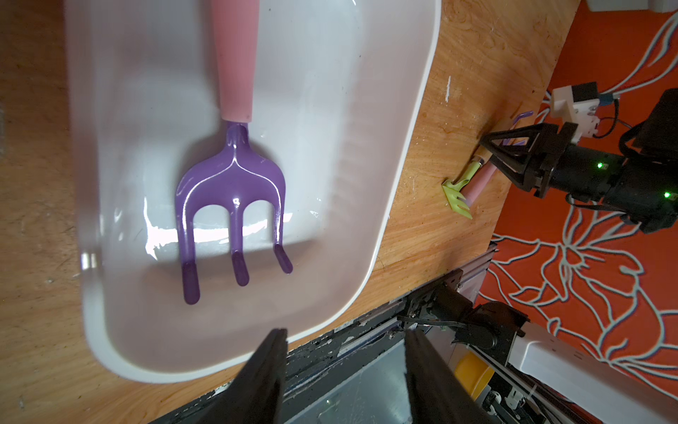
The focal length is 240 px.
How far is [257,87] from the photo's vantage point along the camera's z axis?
0.511 ft

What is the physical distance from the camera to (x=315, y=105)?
0.605ft

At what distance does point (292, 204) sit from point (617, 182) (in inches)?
15.23

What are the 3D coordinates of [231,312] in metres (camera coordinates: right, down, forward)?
(-0.073, 0.066, 0.156)

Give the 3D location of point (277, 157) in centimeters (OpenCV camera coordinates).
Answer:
(-4.9, -3.4, 18.0)

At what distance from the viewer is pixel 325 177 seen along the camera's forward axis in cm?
21.4

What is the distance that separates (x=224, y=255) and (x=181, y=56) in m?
0.123

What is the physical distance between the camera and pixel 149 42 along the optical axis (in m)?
0.120

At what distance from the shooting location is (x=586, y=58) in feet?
1.624

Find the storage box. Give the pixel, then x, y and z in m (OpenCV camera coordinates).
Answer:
(349,110), at (0.006, -0.075, 0.201)

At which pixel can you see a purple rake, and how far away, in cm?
[231, 183], 15.7 cm

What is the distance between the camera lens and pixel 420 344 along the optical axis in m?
0.079

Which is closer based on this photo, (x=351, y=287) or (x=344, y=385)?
(x=351, y=287)

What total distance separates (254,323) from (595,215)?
0.708 m

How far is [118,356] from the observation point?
100 mm

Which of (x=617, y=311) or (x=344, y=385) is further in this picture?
(x=617, y=311)

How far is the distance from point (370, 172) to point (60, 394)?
24.3 centimetres

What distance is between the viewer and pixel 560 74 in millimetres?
527

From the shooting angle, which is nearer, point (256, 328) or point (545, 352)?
point (256, 328)
